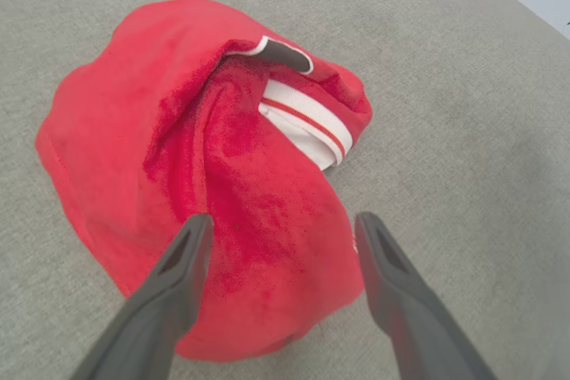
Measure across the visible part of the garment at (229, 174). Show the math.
Physical size ≈ 19.5 cm
Edge pixels: (109, 43), (347, 303)
Size in the image = √((347 - 109)² + (303 - 43)²) = 352 px
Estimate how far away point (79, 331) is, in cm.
17.0
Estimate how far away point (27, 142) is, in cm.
21.2
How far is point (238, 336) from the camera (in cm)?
16.3
